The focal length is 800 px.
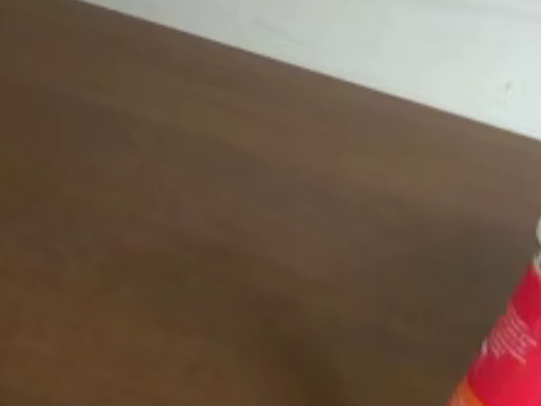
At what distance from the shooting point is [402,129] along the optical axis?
586mm

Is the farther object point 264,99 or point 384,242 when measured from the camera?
point 264,99

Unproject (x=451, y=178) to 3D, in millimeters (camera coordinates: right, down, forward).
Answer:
(118, -17, 541)

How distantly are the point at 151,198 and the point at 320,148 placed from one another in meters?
0.142

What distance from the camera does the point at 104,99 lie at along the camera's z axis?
501mm

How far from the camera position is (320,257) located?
1.410 feet

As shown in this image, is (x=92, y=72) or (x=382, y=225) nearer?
(x=382, y=225)

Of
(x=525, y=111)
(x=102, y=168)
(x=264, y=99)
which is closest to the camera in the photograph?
(x=102, y=168)

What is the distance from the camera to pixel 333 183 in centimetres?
49.6

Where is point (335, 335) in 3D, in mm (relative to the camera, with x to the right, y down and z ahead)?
(29, 61, 382)

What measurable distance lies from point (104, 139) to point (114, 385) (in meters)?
0.184

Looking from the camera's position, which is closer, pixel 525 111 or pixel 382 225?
pixel 382 225

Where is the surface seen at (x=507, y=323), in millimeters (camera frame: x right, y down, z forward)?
(67, 34, 238)

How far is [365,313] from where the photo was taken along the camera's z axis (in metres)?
0.402

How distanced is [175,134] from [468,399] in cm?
28.3

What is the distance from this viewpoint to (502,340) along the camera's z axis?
9.39 inches

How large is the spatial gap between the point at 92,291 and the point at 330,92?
29.9cm

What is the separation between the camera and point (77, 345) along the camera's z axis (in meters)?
0.330

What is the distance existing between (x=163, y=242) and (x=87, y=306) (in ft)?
0.209

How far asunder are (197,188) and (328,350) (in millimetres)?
126

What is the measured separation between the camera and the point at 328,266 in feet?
1.390

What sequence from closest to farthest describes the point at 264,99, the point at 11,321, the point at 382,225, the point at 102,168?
the point at 11,321 → the point at 102,168 → the point at 382,225 → the point at 264,99

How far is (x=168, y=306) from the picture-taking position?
36.4cm
